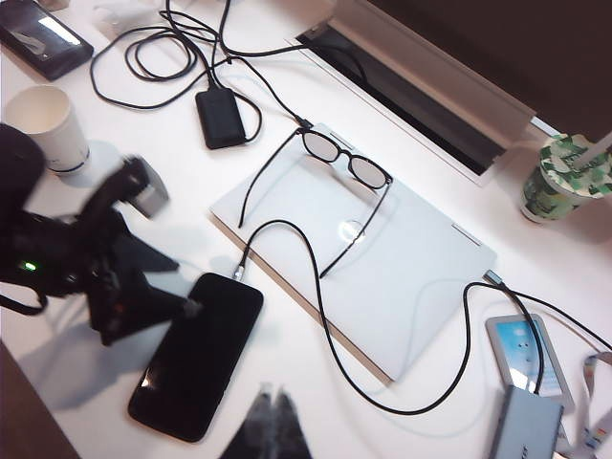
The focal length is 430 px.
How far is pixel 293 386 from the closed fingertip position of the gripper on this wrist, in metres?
0.380

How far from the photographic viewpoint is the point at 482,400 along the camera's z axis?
0.461 m

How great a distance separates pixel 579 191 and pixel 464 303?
17.6 cm

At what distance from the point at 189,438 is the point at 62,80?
0.531m

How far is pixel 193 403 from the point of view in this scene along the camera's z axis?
428 millimetres

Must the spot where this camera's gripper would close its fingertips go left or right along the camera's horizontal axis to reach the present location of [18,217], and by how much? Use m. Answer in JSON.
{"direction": "left", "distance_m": 0.199}

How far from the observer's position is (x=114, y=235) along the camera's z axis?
1.183 feet

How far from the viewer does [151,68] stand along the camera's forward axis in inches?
26.05

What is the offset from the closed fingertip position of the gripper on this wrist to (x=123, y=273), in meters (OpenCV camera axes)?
(-0.145, 0.001, 0.263)

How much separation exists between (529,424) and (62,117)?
61.0cm

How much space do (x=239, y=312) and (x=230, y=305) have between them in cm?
1.2

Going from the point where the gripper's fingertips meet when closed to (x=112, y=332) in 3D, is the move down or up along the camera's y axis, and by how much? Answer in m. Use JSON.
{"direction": "down", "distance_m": 0.049}

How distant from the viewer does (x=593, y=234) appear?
56.9cm

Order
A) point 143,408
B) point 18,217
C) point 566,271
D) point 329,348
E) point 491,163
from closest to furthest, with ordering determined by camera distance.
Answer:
point 18,217 → point 143,408 → point 329,348 → point 566,271 → point 491,163

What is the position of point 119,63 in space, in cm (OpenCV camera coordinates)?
(-29.1, -24.9, 66.2)

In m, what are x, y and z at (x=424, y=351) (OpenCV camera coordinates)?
(0.124, 0.136, 0.481)

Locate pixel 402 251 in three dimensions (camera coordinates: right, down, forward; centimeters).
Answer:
(10.9, 2.9, 52.3)

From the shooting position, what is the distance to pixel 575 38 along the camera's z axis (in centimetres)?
52.9

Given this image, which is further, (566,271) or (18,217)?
(566,271)

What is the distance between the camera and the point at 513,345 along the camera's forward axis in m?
0.487

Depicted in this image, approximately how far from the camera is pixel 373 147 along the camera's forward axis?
615 mm

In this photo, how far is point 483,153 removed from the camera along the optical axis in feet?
2.052

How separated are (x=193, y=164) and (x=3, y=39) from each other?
370mm

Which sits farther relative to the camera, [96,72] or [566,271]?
[96,72]

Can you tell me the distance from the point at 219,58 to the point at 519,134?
463 mm

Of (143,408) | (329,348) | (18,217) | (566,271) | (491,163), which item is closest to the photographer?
(18,217)

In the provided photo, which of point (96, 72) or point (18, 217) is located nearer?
point (18, 217)
